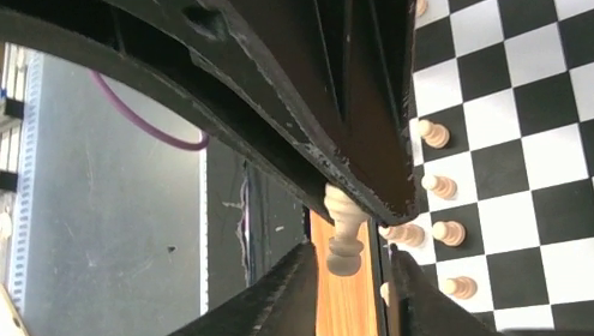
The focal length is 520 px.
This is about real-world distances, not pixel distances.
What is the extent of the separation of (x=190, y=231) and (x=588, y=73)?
38.9 cm

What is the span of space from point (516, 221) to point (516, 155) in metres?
0.04

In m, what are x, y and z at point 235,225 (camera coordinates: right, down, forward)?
(-0.055, 0.054, 0.494)

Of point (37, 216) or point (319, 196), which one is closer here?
point (319, 196)

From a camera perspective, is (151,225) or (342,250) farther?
(151,225)

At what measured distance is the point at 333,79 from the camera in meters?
0.13

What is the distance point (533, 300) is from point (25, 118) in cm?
76.4

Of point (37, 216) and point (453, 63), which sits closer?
point (453, 63)

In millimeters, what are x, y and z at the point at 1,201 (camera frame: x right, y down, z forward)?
(-424, 50, 814)

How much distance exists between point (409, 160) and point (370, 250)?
23.6 cm

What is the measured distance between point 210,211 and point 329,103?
0.40 metres

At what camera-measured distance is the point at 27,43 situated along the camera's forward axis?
0.13m

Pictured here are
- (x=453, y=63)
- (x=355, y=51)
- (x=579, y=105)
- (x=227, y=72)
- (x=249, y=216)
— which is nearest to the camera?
(x=227, y=72)

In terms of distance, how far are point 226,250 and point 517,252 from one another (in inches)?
11.00

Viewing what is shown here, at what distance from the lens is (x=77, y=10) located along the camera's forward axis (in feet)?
0.39

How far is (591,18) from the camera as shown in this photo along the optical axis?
30.5 cm

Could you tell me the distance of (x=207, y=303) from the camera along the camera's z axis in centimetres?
49.9

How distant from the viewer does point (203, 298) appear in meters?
0.50

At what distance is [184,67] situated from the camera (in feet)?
0.43

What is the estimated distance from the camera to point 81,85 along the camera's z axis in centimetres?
73.5

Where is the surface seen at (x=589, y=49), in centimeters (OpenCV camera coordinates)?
(18.2, -7.4, 30.2)

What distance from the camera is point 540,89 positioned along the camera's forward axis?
317 millimetres

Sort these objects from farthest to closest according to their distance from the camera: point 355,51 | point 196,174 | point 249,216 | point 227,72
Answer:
point 196,174, point 249,216, point 355,51, point 227,72
